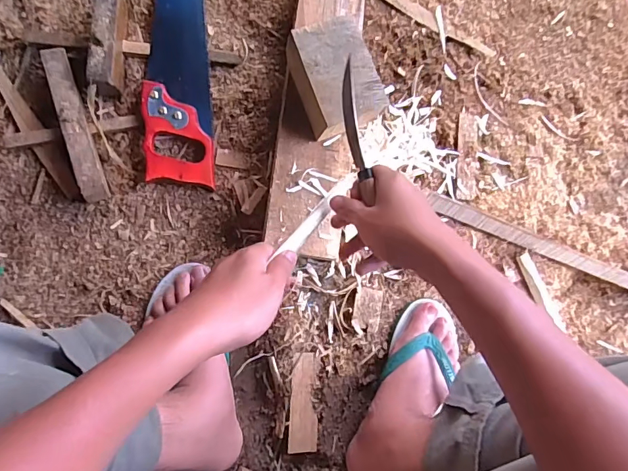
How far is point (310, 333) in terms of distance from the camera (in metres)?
0.59

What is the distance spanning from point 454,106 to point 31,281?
0.62 m

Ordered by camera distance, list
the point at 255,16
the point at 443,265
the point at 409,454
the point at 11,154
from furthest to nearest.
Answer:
the point at 255,16, the point at 11,154, the point at 409,454, the point at 443,265

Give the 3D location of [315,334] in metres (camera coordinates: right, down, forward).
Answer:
(0.003, 0.133, 0.590)

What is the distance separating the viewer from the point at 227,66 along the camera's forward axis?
602mm

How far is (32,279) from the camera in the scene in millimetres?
554

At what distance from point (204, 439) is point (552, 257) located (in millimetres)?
506

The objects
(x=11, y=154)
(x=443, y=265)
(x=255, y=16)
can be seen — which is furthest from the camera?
(x=255, y=16)

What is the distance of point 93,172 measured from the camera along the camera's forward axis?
53.2cm

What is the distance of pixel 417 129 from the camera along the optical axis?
0.62 meters

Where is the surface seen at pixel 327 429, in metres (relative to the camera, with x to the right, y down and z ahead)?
(0.017, 0.256, 0.579)

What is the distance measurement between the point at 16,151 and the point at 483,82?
647mm

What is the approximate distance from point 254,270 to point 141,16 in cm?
45.3

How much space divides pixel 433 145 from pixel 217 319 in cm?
43.4

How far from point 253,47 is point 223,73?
0.06 m

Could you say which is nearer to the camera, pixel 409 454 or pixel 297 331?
pixel 409 454

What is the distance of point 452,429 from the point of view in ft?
1.50

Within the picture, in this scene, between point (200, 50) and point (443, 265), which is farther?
point (200, 50)

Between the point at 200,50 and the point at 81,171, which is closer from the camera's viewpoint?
the point at 81,171

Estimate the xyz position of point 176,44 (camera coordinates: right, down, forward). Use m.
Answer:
(-0.184, -0.256, 0.584)

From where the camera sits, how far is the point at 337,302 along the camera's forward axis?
596 mm

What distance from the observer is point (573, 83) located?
25.77 inches

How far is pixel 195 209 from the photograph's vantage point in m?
0.60
